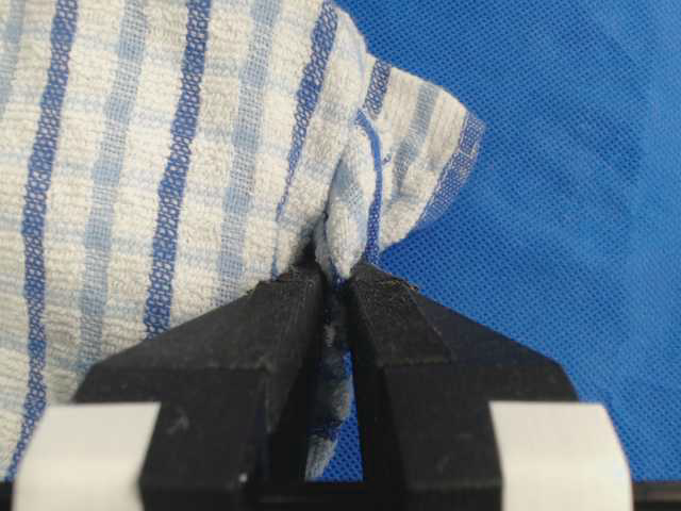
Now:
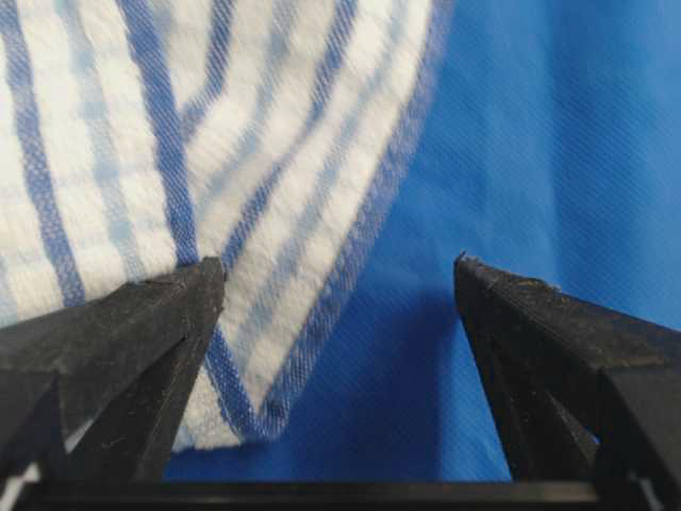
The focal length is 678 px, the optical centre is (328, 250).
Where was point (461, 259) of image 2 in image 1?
moved
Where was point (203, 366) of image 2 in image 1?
moved
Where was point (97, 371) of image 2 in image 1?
on the gripper
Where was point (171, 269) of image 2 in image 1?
moved
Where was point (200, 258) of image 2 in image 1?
moved
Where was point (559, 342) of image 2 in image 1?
on the gripper
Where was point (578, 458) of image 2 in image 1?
on the gripper
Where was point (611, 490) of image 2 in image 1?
on the gripper
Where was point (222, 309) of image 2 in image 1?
moved
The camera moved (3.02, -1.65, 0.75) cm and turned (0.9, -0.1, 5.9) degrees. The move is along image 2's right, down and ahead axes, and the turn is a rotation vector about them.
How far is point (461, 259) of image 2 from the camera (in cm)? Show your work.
In image 1: it moved, so can't triangulate
Depth by eye ≈ 16.1 cm
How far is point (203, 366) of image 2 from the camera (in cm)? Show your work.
In image 1: it moved, so can't triangulate
Depth by eye ≈ 16.0 cm
